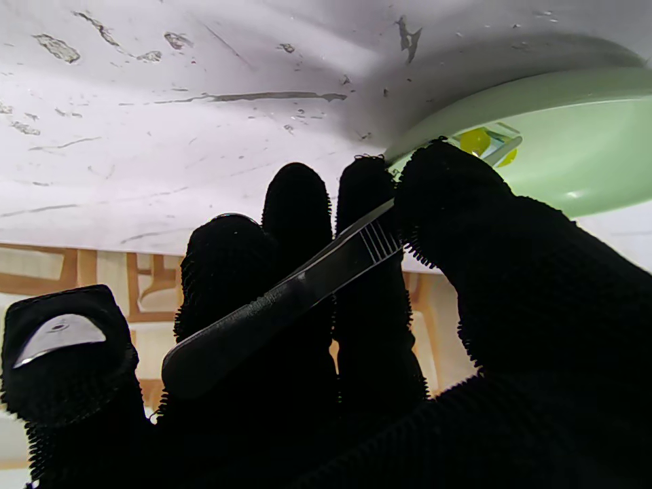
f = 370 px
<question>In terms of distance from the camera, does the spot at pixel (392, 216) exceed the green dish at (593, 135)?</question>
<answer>no</answer>
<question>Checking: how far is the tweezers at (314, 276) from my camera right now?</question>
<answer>9.3 centimetres, roughly.</answer>
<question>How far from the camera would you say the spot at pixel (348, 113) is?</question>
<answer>The spot at pixel (348, 113) sits about 11.9 centimetres away.</answer>
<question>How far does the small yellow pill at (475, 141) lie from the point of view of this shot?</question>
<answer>I'd estimate 11.9 centimetres.</answer>
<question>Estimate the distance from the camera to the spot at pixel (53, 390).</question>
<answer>Looks like 6.4 centimetres.</answer>
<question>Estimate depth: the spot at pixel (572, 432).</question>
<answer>Around 4.6 centimetres.</answer>
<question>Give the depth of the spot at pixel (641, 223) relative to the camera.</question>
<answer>22.9 centimetres from the camera.</answer>
